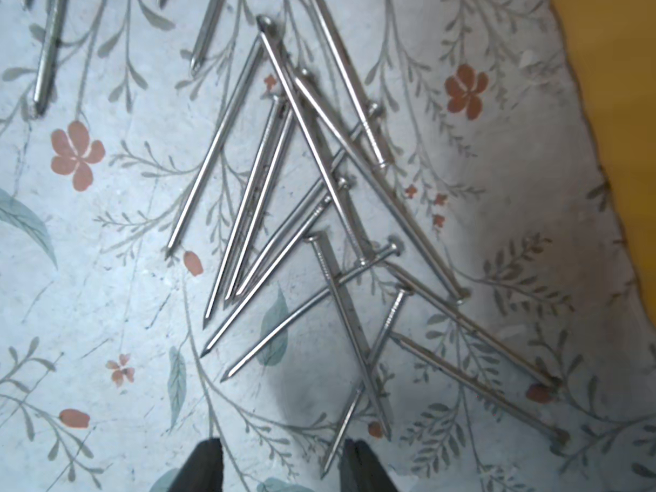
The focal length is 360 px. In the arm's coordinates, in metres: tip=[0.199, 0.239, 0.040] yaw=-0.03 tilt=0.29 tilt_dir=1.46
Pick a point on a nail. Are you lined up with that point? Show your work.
Nail: at (228, 116)
Going straight down, the gripper lands at: (287, 383)
Gap right in the picture: about -0.019 m
Gap up in the picture: about 0.085 m
Picture right, in the arm's axes = (cos(yaw), sin(yaw)) = (cos(-0.03), sin(-0.03)) = (1.000, -0.030)
Picture up, in the arm's axes = (-sin(yaw), cos(yaw)) = (0.030, 1.000)
Move = gap right * picture right + gap up * picture up = -0.019 * (1.000, -0.030) + 0.085 * (0.030, 1.000) = (-0.016, 0.086) m
Target = tip + move = (0.199, 0.239) + (-0.016, 0.086) = (0.183, 0.325) m
Length of the move = sqrt((-0.016)^2 + 0.086^2) = 0.087 m
Lined up (within 0.02 m)? 0.087 >= 0.02, so no
